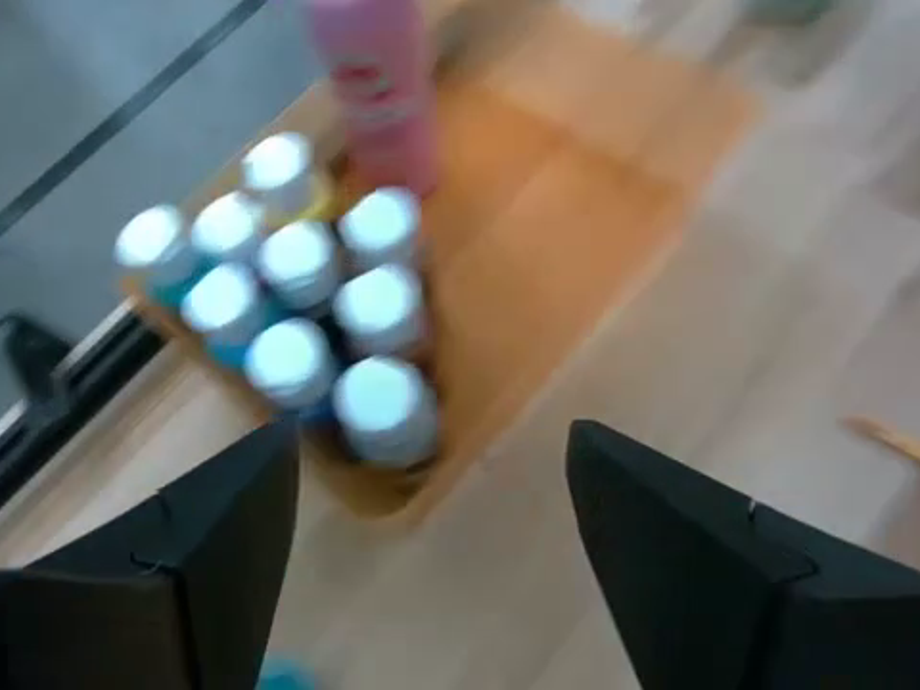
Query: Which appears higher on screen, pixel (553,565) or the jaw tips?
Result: the jaw tips
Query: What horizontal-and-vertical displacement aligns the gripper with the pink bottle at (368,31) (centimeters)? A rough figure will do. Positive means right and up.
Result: -2, 9
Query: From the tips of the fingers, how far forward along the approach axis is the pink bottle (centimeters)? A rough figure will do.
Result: 19
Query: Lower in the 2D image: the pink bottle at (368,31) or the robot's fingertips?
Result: the robot's fingertips
